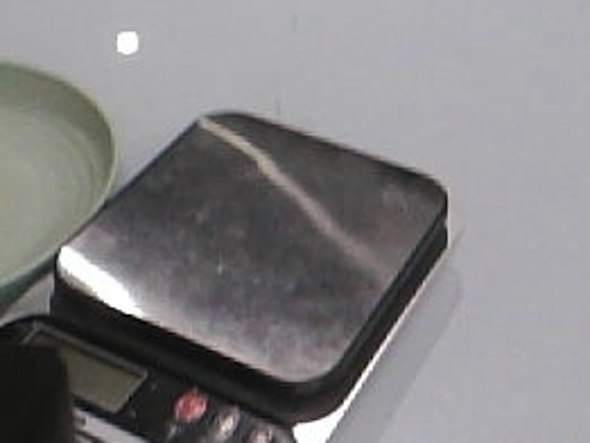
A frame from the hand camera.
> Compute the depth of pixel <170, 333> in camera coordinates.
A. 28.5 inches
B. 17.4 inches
B
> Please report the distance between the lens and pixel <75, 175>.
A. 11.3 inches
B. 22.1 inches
B
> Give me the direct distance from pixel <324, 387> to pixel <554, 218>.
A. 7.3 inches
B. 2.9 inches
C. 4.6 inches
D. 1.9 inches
A
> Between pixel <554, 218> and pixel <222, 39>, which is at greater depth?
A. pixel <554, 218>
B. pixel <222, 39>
B
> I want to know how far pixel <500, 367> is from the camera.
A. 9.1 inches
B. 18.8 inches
B
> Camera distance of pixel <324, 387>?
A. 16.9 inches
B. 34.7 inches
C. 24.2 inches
A
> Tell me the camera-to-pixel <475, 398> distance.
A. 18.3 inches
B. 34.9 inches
A
